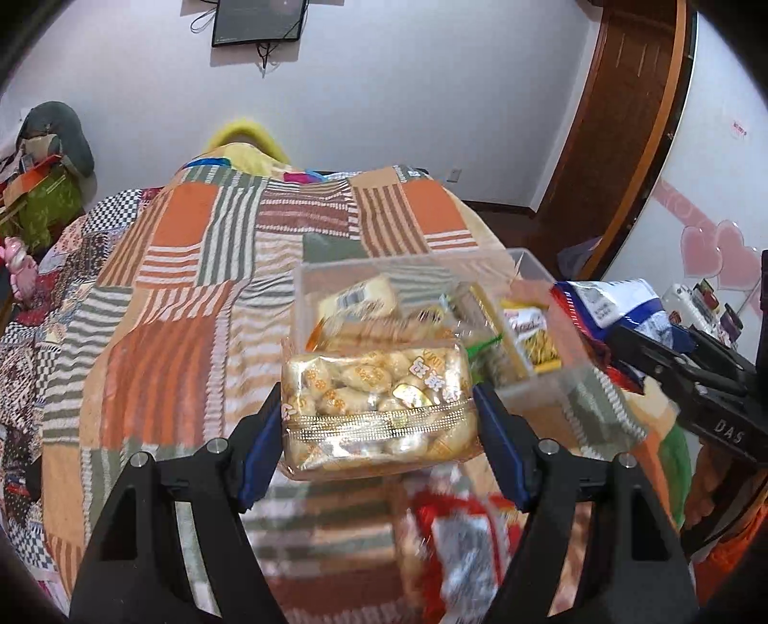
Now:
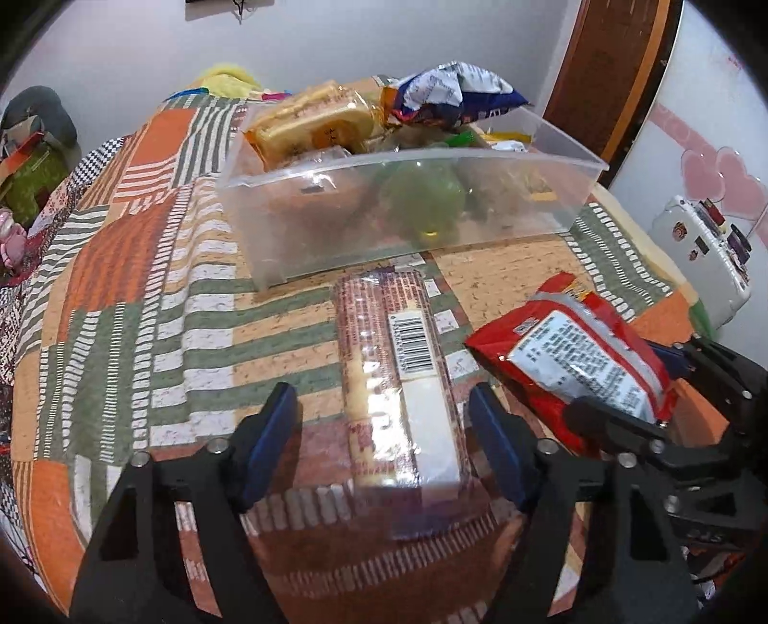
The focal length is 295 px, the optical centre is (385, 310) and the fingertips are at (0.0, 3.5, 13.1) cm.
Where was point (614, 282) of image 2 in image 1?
[596, 440]
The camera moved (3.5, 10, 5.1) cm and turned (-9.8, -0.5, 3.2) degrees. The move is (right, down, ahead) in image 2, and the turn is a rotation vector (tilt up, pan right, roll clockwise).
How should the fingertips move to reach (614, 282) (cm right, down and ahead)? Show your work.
Same point in image 1: (596, 440)
Lens distortion: too large to triangulate
Depth ≈ 18.0 cm
Right of the camera ≈ 18.0 cm
Down from the camera ≈ -2.2 cm
Offset = (right, down, depth) − fingertips = (18.0, -2.2, 18.0) − (0.0, 3.5, 13.1) = (18.0, -5.7, 4.9) cm
Would the fingertips close on that exact spot? no
